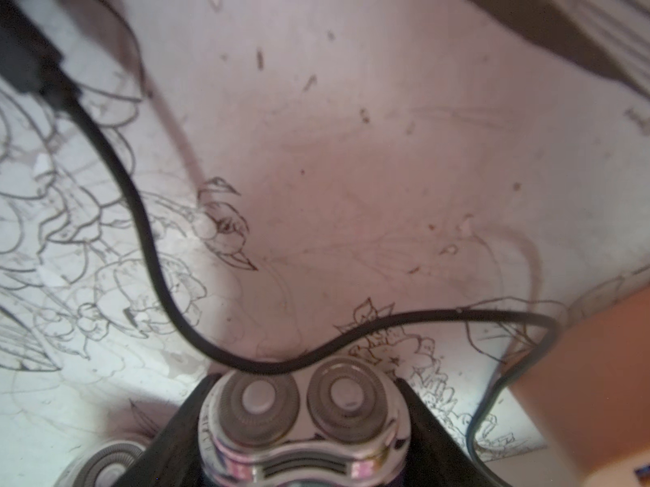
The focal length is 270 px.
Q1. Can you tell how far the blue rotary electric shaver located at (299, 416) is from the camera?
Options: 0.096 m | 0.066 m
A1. 0.066 m

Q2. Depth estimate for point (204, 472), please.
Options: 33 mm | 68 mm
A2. 68 mm

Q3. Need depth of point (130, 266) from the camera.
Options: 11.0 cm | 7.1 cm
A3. 7.1 cm

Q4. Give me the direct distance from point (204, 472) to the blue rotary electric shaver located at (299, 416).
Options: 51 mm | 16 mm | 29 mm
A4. 29 mm

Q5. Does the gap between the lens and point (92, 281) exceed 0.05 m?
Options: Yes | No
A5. Yes

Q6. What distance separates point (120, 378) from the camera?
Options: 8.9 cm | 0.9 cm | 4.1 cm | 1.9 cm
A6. 8.9 cm

